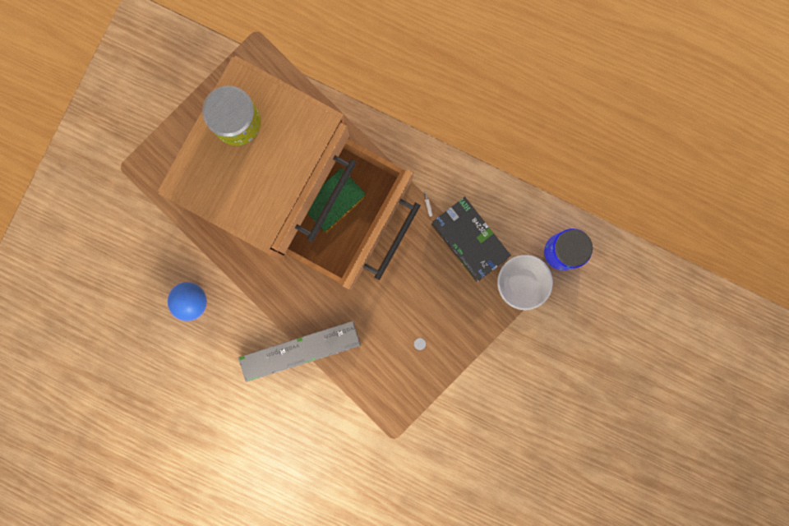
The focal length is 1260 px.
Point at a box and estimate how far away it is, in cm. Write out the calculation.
Pixel: (299, 351)
Edges: (241, 369), (356, 333)
Span in pixels = √((356 - 241)² + (369 - 333)²) = 121 px
Real span ≈ 20.5 cm
Distance from the camera = focal length · real span / span in pixels = 1260 · 20.5 / 121 = 213.5 cm
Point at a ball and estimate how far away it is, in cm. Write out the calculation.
Pixel: (186, 301)
Edges: (168, 301), (206, 301)
Span in pixels = 206 - 168 = 38 px
Real span ≈ 6.4 cm
Distance from the camera = focal length · real span / span in pixels = 1260 · 6.4 / 38 = 212.2 cm
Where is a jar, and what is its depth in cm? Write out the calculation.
Pixel: (568, 249)
Edges: (562, 231), (574, 268)
Span in pixels = √((574 - 562)² + (268 - 231)²) = 39 px
Real span ≈ 6.4 cm
Distance from the camera = focal length · real span / span in pixels = 1260 · 6.4 / 39 = 206.8 cm
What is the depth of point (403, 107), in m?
2.85
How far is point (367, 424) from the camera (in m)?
2.17
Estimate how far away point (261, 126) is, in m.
1.92
